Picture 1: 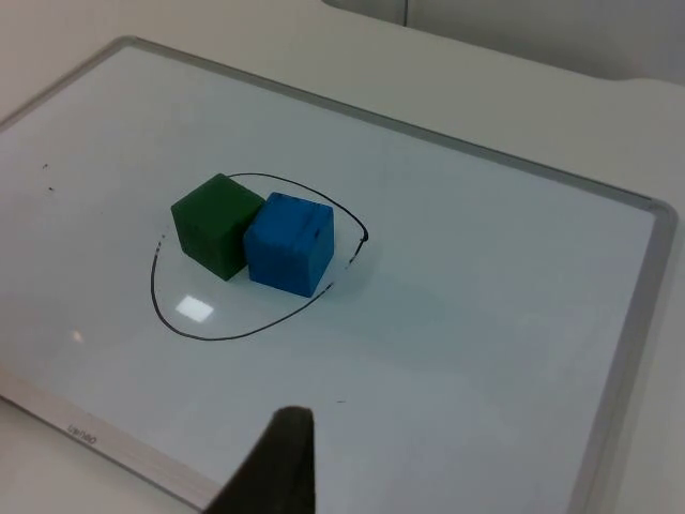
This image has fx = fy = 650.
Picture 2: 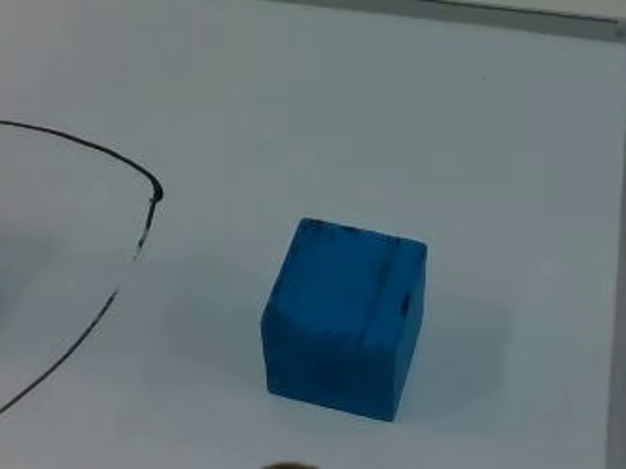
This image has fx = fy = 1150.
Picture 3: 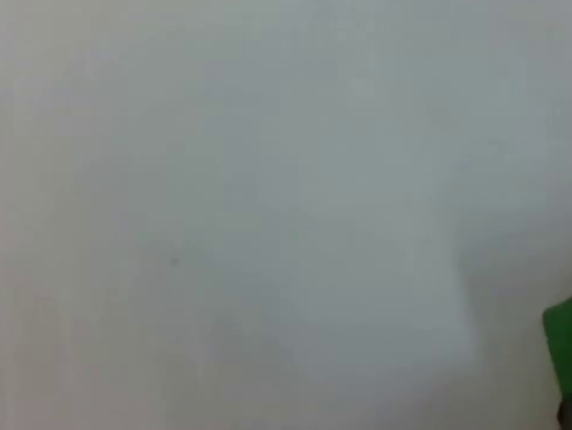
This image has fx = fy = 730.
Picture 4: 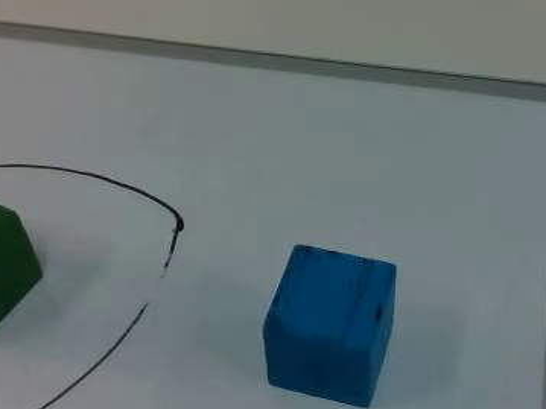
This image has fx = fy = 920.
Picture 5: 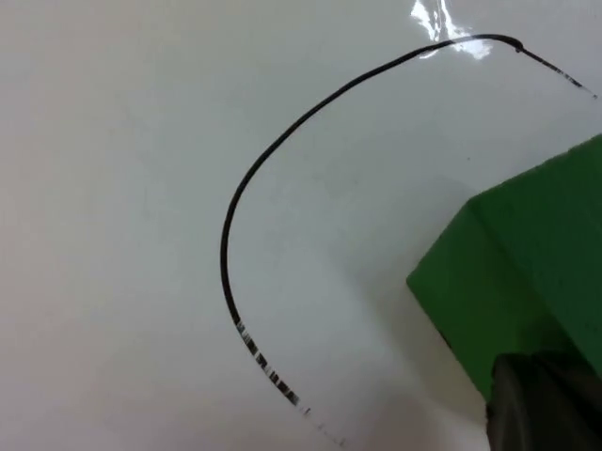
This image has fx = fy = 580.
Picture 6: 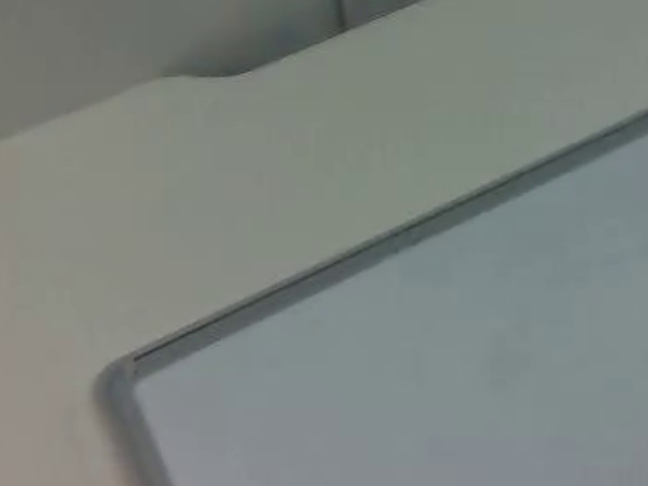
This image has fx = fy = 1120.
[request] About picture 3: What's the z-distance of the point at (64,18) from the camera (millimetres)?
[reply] 165
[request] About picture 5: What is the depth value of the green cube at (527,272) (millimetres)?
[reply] 120
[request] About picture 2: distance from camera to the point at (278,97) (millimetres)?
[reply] 536
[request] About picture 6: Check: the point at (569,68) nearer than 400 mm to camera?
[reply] no
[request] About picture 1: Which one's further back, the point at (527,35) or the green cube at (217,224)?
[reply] point at (527,35)
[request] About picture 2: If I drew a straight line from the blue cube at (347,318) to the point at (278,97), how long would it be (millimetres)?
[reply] 172
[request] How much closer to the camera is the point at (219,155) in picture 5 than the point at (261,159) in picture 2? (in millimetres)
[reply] 326
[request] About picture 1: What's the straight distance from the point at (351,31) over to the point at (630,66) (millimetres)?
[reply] 300
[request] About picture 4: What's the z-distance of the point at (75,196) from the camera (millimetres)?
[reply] 524
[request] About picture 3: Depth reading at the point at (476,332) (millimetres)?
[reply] 149
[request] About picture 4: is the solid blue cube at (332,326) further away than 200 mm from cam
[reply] yes
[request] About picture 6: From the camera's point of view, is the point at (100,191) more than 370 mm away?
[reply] yes
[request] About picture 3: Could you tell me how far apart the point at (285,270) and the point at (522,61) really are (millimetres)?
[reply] 79
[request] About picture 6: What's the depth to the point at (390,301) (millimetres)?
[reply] 565
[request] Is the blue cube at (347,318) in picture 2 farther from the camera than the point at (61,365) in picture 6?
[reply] no
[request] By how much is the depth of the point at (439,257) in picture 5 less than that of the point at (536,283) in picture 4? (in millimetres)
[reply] 314
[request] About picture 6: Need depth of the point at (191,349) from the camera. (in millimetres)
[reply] 564
